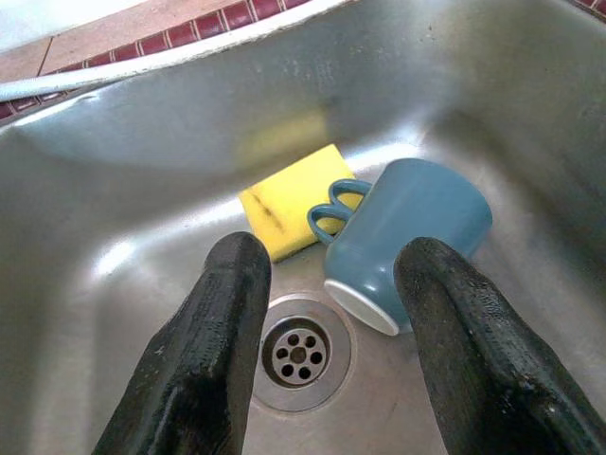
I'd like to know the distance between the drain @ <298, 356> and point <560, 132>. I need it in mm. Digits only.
224
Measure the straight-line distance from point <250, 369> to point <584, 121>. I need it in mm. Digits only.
221
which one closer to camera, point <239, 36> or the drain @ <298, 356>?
point <239, 36>
